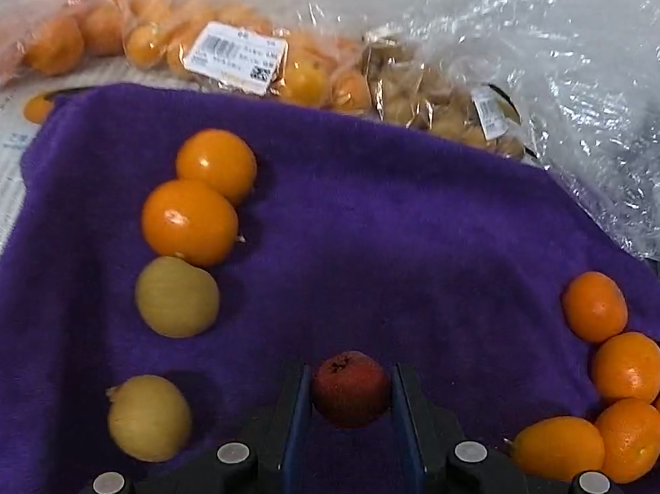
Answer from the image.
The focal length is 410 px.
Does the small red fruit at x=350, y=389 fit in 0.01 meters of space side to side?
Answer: No.
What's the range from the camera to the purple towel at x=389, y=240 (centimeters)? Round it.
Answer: 20 centimeters.
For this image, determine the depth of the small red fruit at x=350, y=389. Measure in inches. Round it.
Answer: 4 inches.
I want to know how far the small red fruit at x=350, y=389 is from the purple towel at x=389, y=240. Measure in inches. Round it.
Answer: 4 inches.
